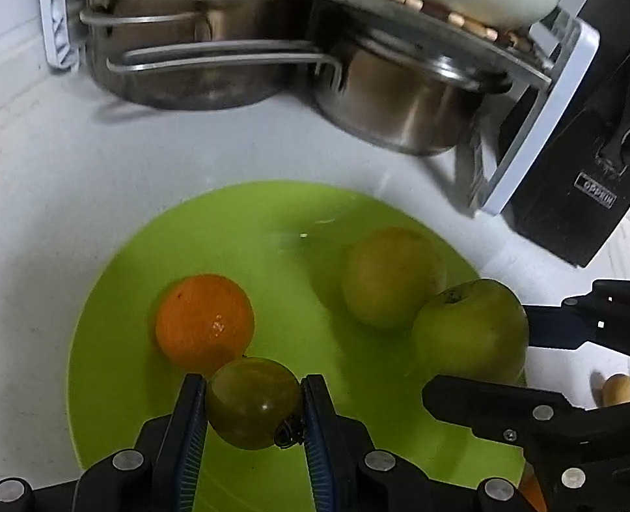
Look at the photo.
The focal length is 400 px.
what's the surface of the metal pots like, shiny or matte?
shiny bare metal
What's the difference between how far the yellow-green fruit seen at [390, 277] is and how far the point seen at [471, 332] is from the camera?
37 millimeters.
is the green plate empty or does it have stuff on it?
It has several pieces of fruit on it.
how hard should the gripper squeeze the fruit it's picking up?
gently, so it doesn't bruise
